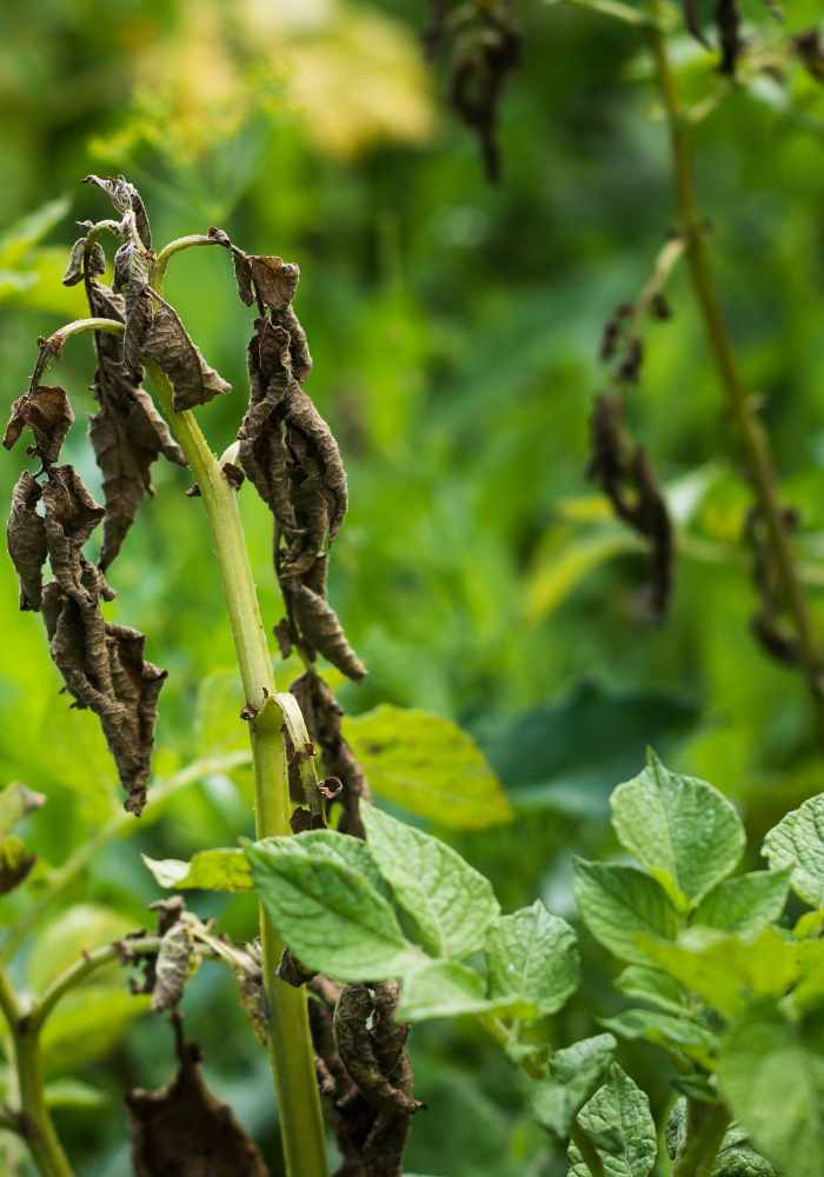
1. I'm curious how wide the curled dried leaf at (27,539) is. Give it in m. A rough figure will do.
Roughly 0.01 metres.
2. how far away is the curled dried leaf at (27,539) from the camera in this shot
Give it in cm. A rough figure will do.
Depth: 57 centimetres.
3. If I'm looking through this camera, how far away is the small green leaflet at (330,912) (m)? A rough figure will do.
Looks like 0.50 metres.
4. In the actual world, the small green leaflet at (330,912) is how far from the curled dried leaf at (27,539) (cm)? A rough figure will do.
About 13 centimetres apart.
